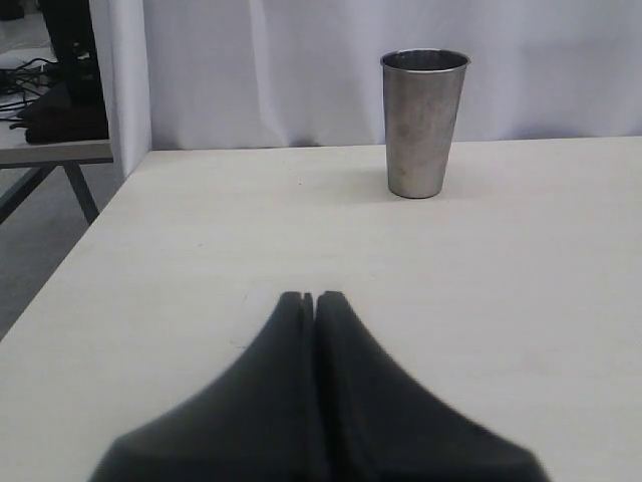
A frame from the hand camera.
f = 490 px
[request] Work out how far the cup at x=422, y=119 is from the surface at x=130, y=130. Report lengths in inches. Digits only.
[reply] 15.1
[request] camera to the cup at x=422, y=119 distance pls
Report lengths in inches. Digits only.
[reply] 19.5
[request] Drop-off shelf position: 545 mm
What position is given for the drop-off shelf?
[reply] The drop-off shelf position is given as 545 mm.
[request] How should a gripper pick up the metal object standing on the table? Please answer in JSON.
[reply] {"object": "metal cup", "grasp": "close the jaws around opposite sides of the body", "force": "gentle but firm", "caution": "keep it upright, as it is narrower at the base"}
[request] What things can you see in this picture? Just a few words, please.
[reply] Metal cup, pale tabletop, white curtain, dark gripper, black cables
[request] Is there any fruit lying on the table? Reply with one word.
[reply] No
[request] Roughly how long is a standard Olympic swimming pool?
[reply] A standard Olympic swimming pool is 50 metres long.
